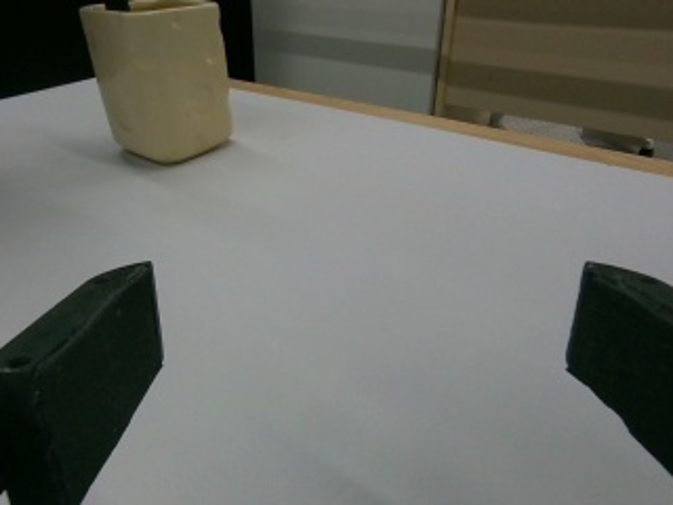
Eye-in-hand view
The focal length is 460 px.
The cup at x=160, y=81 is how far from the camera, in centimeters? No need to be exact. 32 centimeters.
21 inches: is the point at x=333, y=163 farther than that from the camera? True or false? False.
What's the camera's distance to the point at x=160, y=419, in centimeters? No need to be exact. 17 centimeters.
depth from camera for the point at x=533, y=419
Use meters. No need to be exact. 0.17 meters.
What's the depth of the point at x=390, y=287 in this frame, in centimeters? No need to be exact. 23 centimeters.
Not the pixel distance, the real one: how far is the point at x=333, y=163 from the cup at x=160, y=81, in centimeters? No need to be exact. 14 centimeters.
